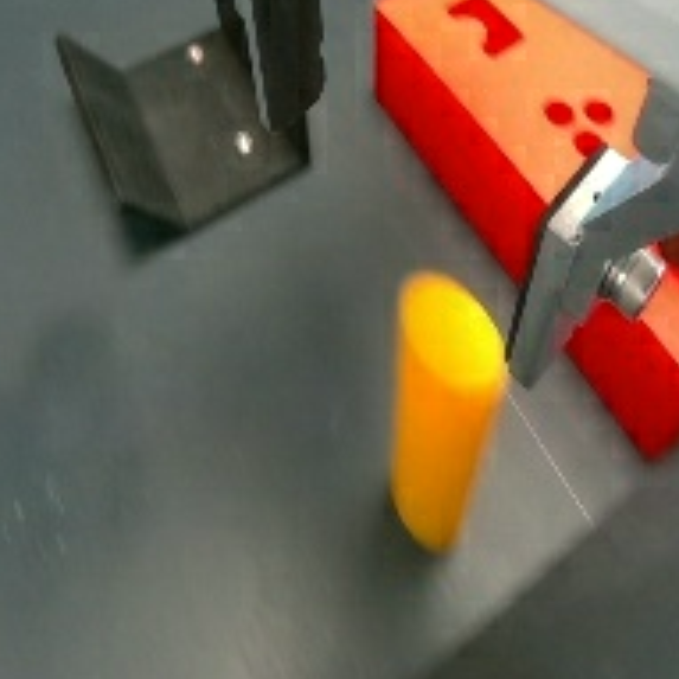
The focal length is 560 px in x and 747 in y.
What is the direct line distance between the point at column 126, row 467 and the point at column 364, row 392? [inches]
4.3
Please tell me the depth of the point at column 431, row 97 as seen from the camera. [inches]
11.6
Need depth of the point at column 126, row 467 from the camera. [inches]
10.0
